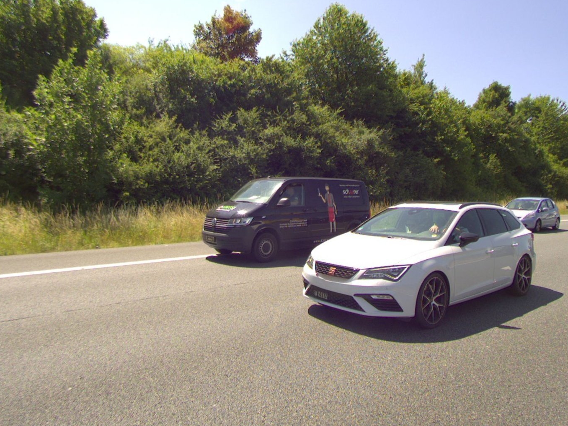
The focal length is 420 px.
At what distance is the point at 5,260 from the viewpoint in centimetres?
927

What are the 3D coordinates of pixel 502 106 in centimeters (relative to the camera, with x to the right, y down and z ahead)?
(2379, -1112, 4503)

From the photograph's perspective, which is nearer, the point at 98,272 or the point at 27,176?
the point at 98,272

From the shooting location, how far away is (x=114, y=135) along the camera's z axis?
710 inches

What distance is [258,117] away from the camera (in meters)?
23.0

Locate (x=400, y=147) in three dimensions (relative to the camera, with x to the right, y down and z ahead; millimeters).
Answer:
(8578, -4637, 30628)

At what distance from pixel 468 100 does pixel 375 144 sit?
26028mm

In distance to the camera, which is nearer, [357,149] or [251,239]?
[251,239]

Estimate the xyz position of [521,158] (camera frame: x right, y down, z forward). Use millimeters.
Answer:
(25907, -5728, 45370)

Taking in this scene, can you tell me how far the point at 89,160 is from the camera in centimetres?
1474

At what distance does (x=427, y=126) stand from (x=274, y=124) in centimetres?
1396

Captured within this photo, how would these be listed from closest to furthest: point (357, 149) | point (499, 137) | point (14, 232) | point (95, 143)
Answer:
point (14, 232)
point (95, 143)
point (357, 149)
point (499, 137)

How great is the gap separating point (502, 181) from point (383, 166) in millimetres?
23315

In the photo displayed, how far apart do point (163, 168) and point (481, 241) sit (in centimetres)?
1429

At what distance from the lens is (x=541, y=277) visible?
7.85 meters

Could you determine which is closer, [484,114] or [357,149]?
[357,149]

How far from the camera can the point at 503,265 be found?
5953 mm

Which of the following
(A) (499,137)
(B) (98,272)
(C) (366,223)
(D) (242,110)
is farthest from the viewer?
(A) (499,137)

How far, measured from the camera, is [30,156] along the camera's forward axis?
50.9 feet

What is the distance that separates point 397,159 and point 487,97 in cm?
3018

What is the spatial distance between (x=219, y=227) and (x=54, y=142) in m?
8.37

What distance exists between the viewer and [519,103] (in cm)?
6075

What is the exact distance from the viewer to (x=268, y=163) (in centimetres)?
2213
